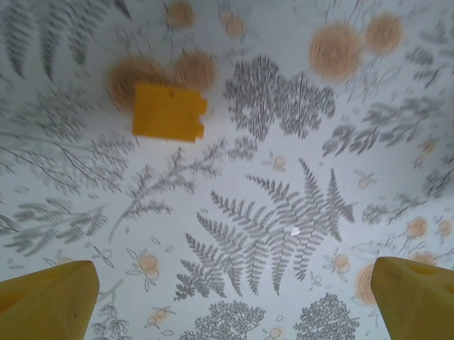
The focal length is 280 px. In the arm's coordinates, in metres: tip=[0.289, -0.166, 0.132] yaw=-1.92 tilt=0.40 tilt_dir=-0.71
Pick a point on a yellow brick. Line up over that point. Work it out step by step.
Yellow brick: at (168, 112)
Going straight down, the gripper lands at: (210, 204)
Error right in the picture: about -0.026 m
Error up in the picture: about 0.064 m
Picture right, in the arm's axes = (cos(yaw), sin(yaw)) = (cos(-1.92), sin(-1.92)) = (-0.342, -0.940)
Picture up, in the arm's axes = (-sin(yaw), cos(yaw)) = (0.940, -0.342)
Move = error right * picture right + error up * picture up = -0.026 * (-0.342, -0.940) + 0.064 * (0.940, -0.342) = (0.069, 0.003) m
Goal = tip + move = (0.289, -0.166) + (0.069, 0.003) = (0.358, -0.163) m
Distance to move = sqrt(0.069^2 + 0.003^2) = 0.069 m
Lined up to begin with (within 0.02 m)? 0.069 >= 0.02, so no
